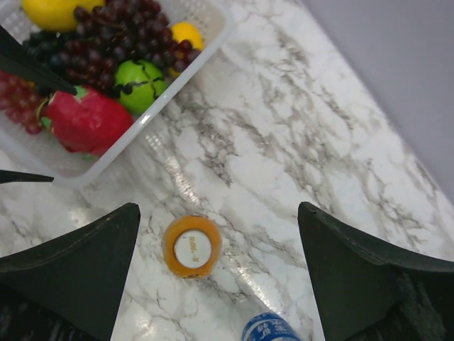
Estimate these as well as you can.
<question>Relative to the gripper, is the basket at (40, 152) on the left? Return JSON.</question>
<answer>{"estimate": true}</answer>
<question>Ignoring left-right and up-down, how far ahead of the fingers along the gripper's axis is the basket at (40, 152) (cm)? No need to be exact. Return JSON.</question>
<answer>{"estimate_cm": 17}</answer>
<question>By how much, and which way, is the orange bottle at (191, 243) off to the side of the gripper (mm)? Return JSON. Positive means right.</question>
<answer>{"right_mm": -24}</answer>
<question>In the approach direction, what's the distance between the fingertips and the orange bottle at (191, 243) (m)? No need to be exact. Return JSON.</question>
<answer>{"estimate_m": 0.02}</answer>
